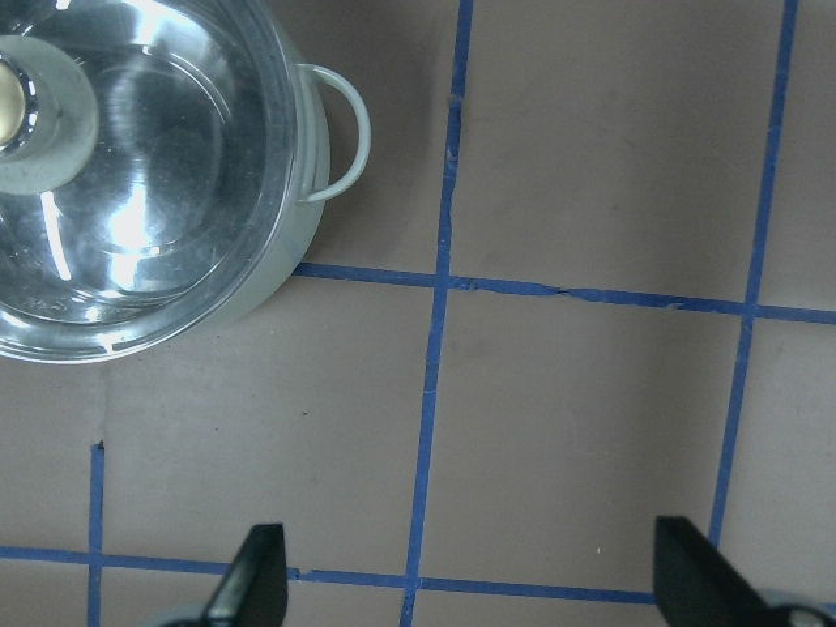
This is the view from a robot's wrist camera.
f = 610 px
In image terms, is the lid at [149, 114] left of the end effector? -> yes
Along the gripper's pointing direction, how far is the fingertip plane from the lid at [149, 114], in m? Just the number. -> 0.252
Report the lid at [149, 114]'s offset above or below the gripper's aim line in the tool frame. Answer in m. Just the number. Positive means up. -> 0.160
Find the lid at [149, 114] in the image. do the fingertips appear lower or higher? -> lower
